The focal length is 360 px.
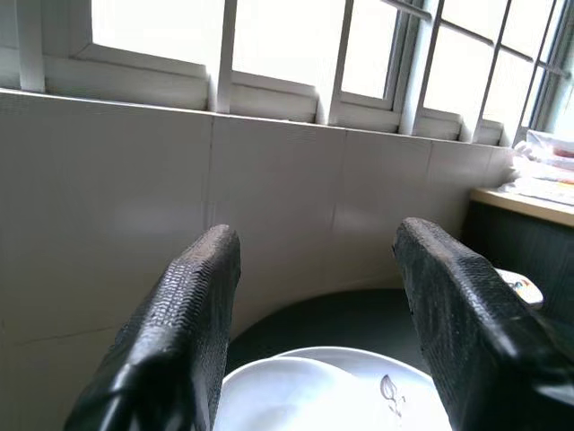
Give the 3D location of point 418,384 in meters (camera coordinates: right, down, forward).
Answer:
(0.113, 0.149, 0.312)

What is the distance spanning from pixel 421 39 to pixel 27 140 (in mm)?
592

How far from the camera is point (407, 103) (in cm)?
63.7

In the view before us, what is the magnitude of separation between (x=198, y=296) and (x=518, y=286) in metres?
0.602

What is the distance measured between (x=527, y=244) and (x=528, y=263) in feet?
0.106

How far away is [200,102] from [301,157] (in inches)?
5.49

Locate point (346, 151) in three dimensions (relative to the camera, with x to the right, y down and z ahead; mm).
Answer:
(79, -80, 483)

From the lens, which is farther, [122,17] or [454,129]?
[454,129]

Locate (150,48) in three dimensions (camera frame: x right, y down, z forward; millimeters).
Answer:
(-154, -183, 405)

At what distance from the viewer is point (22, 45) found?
1.029 feet

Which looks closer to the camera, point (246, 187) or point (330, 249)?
point (246, 187)

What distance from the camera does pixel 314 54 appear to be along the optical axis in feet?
1.722

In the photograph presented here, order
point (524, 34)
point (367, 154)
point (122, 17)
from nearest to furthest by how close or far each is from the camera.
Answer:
1. point (122, 17)
2. point (367, 154)
3. point (524, 34)

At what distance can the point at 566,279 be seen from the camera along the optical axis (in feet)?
1.885

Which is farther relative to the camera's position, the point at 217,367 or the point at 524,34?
the point at 524,34

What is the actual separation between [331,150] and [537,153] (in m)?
0.489

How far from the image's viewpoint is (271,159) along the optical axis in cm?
42.1

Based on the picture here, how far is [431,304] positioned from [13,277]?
35.7 cm

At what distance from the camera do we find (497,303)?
6.2cm

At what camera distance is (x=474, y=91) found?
740mm

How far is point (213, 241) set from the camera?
0.283 ft

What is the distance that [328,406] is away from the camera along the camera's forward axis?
0.283 m

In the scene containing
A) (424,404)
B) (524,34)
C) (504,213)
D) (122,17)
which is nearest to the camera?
(424,404)
